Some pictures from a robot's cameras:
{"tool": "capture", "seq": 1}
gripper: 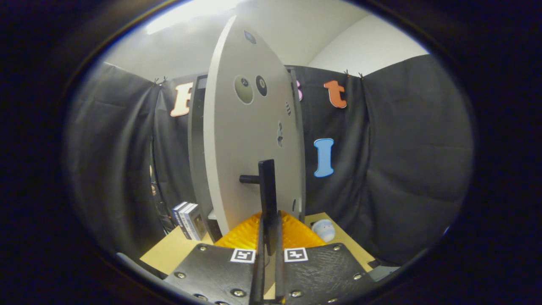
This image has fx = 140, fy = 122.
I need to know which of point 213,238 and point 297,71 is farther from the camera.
Point 297,71

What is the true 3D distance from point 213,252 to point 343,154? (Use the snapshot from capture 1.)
Around 104.3 cm

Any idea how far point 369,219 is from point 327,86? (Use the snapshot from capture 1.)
Around 131.2 cm

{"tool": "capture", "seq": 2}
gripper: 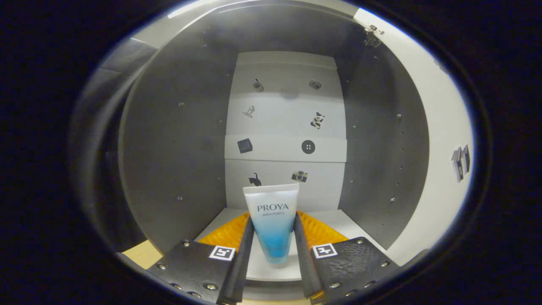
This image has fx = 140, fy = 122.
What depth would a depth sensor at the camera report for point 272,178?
Around 38.6 cm

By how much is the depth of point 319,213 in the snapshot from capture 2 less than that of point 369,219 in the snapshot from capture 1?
54.3 cm

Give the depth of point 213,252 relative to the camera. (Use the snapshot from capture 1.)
Around 6.2 cm

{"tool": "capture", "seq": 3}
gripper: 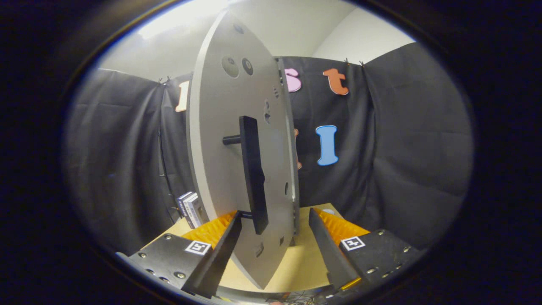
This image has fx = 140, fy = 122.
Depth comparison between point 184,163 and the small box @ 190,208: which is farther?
Point 184,163

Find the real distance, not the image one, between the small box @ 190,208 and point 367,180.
Around 128.1 cm

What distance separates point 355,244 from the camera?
Around 6.4 cm

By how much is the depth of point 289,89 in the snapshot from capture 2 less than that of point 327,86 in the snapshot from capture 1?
49.3 cm

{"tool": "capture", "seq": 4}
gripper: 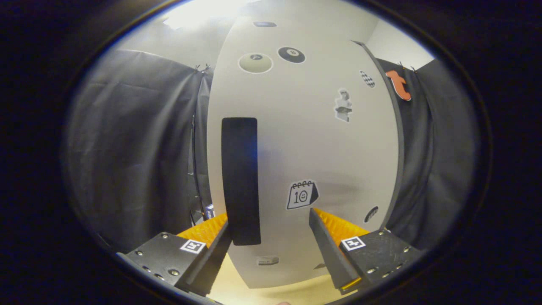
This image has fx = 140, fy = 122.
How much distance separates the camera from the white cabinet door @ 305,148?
Around 14.8 cm

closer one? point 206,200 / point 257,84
Point 257,84

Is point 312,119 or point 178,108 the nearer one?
Point 312,119

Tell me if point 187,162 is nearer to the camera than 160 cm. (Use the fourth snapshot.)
Yes

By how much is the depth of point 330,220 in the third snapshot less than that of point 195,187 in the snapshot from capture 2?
10.4 cm

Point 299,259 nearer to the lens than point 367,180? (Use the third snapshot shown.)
Yes

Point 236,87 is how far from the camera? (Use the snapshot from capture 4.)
Around 12.6 cm

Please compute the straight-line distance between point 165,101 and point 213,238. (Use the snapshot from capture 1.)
Around 115.4 cm

